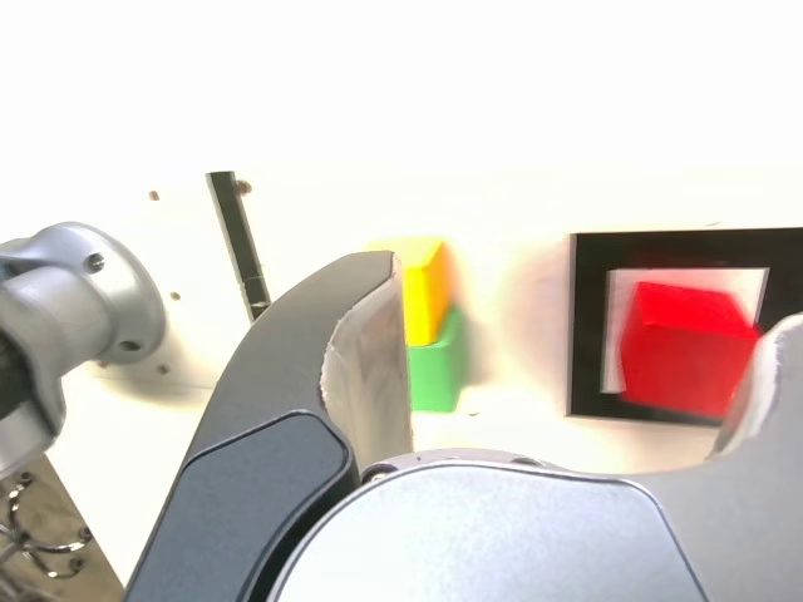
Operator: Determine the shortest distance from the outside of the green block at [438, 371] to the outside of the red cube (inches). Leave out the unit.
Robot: 3
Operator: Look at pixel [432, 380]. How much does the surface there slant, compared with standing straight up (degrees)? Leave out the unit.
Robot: 82
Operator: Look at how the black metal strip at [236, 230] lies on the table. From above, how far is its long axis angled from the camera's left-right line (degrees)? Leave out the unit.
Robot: 81
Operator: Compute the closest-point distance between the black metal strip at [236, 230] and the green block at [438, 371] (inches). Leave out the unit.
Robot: 4
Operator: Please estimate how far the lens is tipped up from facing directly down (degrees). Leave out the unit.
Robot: 32
